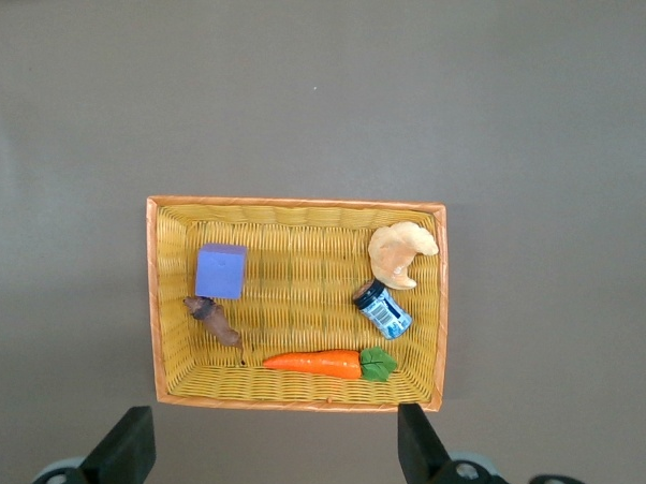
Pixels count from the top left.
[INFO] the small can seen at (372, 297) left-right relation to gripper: Right.
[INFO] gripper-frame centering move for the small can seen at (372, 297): Right: 10.7 cm, down: 4.0 cm.
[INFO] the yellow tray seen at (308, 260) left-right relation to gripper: Right.
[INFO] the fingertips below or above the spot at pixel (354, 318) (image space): Below.
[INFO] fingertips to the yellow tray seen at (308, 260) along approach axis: 44.8 cm.
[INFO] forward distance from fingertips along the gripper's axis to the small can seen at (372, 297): 40.3 cm.
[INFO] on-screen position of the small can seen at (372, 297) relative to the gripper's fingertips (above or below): Above.
